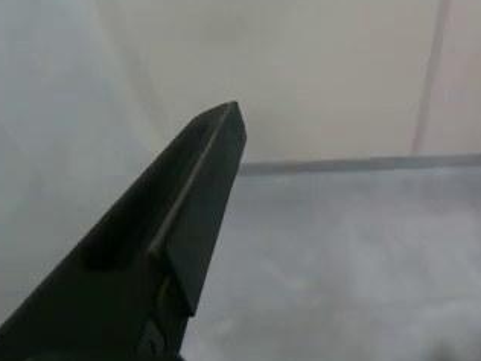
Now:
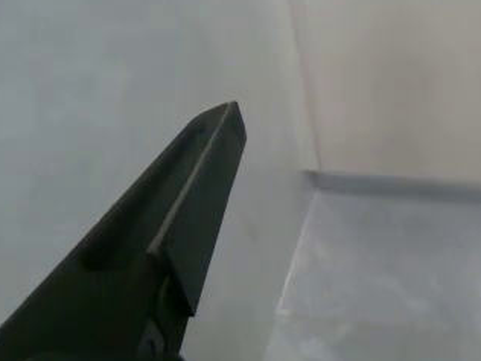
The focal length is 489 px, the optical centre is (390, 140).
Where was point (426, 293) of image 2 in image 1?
[304, 271]
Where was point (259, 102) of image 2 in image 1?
[85, 130]
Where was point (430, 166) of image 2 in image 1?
[293, 150]
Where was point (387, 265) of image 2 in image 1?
[262, 250]
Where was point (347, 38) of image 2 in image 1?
[179, 42]
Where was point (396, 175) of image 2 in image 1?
[259, 162]
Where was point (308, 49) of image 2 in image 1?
[134, 55]
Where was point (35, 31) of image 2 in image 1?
out of view
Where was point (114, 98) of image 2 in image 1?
out of view
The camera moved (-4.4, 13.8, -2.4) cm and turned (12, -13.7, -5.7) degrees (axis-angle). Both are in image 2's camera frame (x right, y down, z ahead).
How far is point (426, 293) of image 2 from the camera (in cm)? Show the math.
In image 1: (304, 271)
Lens distortion: small
Corrected for the turn = (304, 271) rotated by (-12, 13.7, 5.7) degrees = (401, 382)
Parallax in y = 382 - 293 = 89 px
Pixels from centre = 382 - 140 = 242 px
Depth = (focal length * move down - pixels from centre * move ahead) / parallax = (489 * 13.8 - 242 * (-2.4)) / 89 = (6748.2 - (-580.8)) / 89 = 7329 / 89 = 82.3 cm
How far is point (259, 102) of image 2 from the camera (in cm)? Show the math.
In image 1: (85, 130)
Lens distortion: small
Corrected for the turn = (85, 130) rotated by (-12, 13.7, 5.7) degrees = (224, 207)
Parallax in y = 207 - 102 = 105 px
Pixels from centre = 207 - 140 = 67 px
Depth = (focal length * move down - pixels from centre * move ahead) / parallax = (489 * 13.8 - 67 * (-2.4)) / 105 = (6748.2 - (-160.8)) / 105 = 6909 / 105 = 65.8 cm
